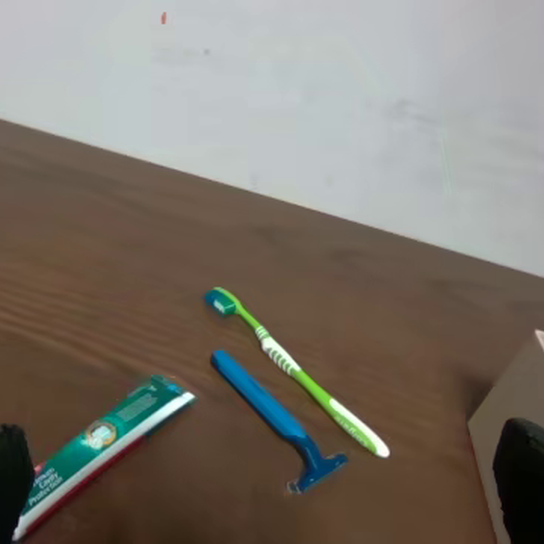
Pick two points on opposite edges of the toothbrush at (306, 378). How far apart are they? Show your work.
True span ≈ 18.2 cm
Edges: (211, 290), (388, 454)
Span in pixels = √((388 - 211)² + (454 - 290)²) = 241 px
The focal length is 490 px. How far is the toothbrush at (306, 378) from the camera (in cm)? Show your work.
Distance from the camera = focal length × true span / span in pixels = 490 × 18.2 / 241 = 37.0 cm
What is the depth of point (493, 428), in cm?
33.4
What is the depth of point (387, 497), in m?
0.292
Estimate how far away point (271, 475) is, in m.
0.285
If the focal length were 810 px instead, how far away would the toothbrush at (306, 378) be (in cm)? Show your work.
Distance from the camera = focal length × true span / span in pixels = 810 × 18.2 / 241 = 61.2 cm
